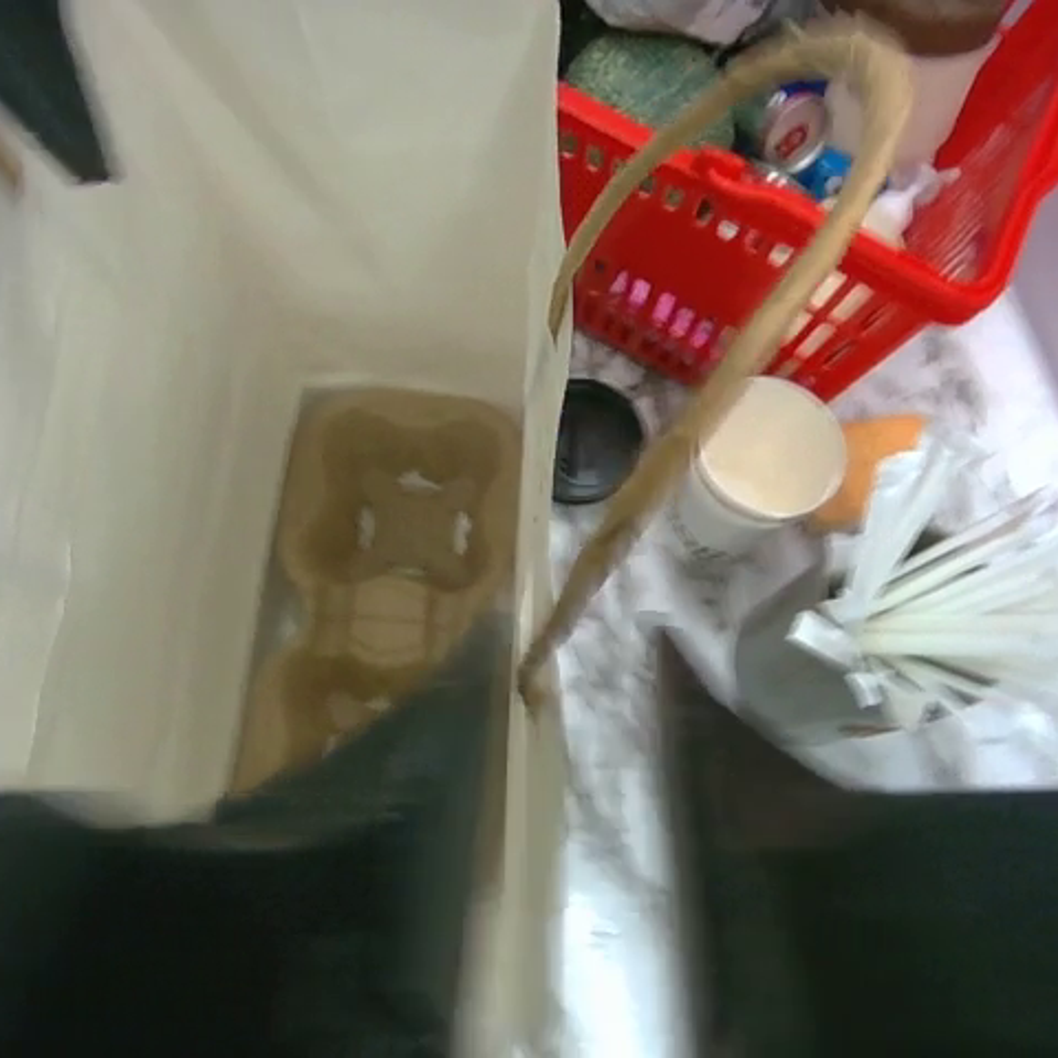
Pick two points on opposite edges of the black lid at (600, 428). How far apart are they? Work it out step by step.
Real span ≈ 8.6 cm
Edges: (594, 502), (605, 383)
Apparent span = √((605 − 594)² + (502 − 383)²) = 120 px
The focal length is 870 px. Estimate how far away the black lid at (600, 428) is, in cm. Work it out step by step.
Distance from the camera = focal length × real span ÷ apparent span = 870 × 8.6 ÷ 120 = 62.4 cm
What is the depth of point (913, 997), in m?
0.03
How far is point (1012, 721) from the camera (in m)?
0.60
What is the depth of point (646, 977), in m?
0.52
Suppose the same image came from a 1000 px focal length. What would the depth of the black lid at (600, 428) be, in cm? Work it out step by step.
Distance from the camera = focal length × real span ÷ apparent span = 1000 × 8.6 ÷ 120 = 71.7 cm
